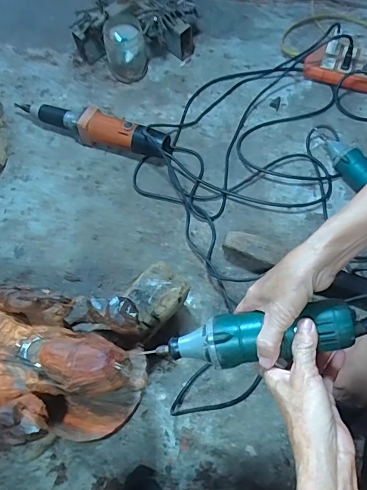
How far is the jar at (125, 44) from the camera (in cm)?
97.0
